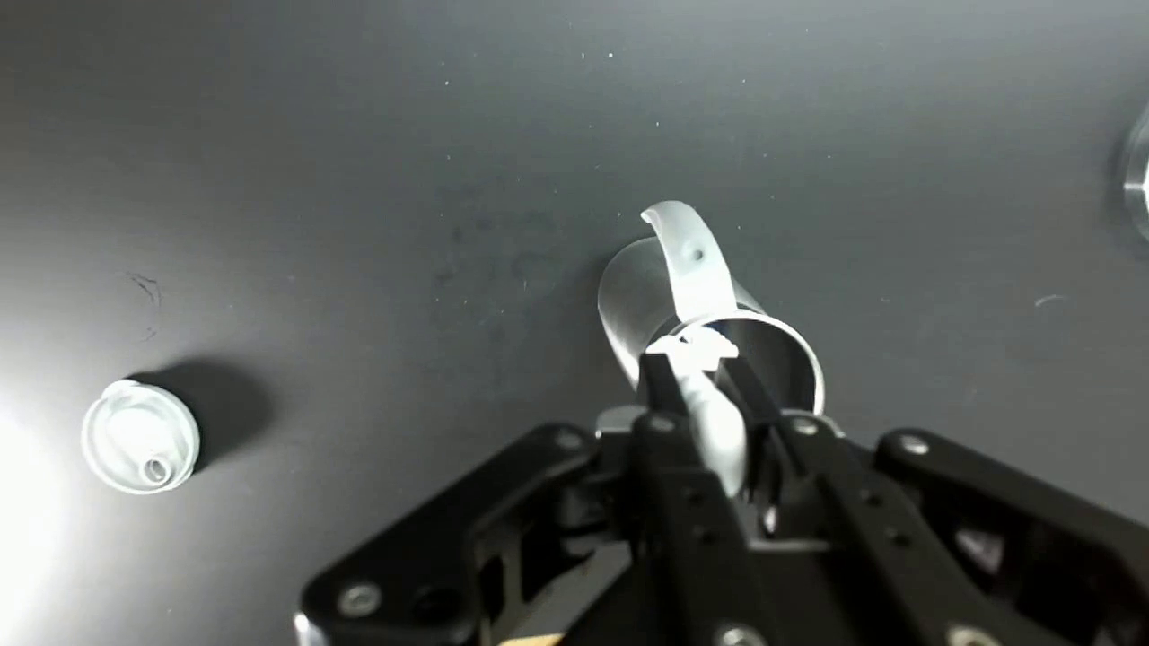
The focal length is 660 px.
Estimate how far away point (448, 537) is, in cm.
9.4
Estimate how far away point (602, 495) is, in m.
0.12
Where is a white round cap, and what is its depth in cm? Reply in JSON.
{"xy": [141, 432], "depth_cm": 52.1}
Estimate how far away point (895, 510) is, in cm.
9.6
